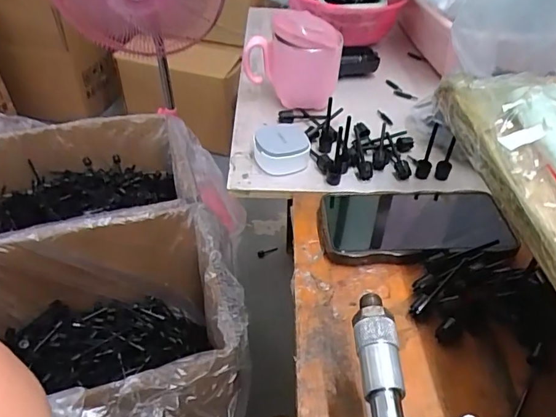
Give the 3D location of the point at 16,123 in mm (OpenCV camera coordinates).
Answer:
(-555, -180, 1023)

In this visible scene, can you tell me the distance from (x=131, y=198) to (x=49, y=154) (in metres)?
0.222

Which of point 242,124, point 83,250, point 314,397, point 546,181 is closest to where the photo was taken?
point 546,181

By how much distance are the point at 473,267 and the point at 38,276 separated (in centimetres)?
71.5

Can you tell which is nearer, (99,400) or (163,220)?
(99,400)

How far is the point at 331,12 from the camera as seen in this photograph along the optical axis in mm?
618

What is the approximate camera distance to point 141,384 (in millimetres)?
570

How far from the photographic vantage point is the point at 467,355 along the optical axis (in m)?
0.312

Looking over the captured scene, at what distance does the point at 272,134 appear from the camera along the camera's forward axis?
1.571 feet

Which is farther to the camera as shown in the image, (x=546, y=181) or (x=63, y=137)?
(x=63, y=137)

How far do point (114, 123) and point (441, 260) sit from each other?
84.5cm

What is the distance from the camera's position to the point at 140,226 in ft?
2.592

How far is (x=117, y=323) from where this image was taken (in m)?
0.862

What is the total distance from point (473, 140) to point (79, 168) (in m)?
0.966

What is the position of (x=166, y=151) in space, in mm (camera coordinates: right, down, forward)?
(-247, -126, 1044)

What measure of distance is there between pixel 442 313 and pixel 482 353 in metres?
0.038

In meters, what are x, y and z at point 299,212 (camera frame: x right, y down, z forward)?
(0.020, 0.004, 0.419)

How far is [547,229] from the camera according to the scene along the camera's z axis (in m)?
0.216

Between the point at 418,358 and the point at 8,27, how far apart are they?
173.0cm

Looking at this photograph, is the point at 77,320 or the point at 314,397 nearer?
the point at 314,397

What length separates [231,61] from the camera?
61.29 inches

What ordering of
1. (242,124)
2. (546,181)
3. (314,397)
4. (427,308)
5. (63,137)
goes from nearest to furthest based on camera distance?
(546,181) < (314,397) < (427,308) < (242,124) < (63,137)

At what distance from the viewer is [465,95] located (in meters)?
0.311
